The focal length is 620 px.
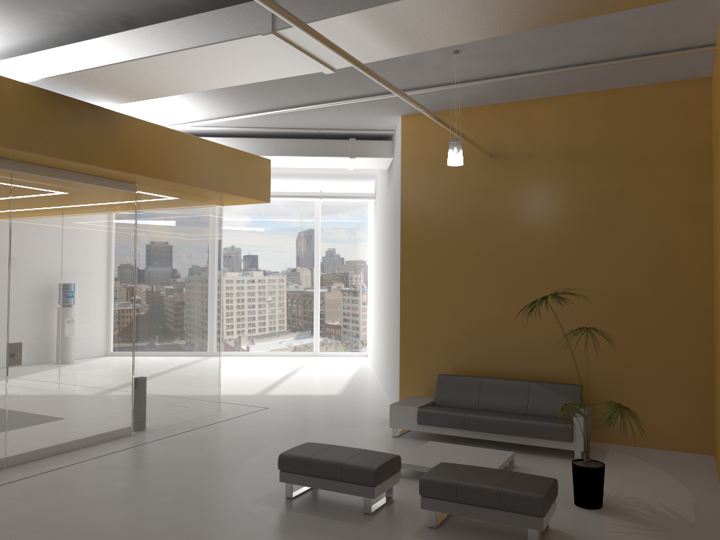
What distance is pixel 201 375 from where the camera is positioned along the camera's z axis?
929 centimetres

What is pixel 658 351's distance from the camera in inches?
300

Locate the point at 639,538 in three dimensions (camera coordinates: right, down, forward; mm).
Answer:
(2197, 2108, 4901)

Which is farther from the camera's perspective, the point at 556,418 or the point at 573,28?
the point at 556,418

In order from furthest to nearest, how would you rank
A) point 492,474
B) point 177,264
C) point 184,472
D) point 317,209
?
point 317,209, point 177,264, point 184,472, point 492,474

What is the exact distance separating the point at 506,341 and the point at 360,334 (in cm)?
903

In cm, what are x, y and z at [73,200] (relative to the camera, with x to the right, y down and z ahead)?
(-339, -82, 737)

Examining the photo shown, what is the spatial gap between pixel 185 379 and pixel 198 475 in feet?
9.11

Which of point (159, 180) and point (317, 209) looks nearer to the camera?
point (159, 180)

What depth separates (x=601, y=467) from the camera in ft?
18.1

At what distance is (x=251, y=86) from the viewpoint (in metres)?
7.99

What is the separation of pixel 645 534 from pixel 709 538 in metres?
0.48

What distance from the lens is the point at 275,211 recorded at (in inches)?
679

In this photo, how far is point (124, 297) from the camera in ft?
26.4

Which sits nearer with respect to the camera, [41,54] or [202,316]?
[41,54]

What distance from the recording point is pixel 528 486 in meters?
4.84

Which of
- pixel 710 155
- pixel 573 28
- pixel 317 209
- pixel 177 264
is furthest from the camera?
pixel 317 209

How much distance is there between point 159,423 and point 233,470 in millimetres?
2395

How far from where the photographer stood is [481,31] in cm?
508

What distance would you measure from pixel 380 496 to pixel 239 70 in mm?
4250

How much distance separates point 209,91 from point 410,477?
17.8ft

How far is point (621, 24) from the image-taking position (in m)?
6.00

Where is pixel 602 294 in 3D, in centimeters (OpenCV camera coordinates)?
(308, 31, 794)
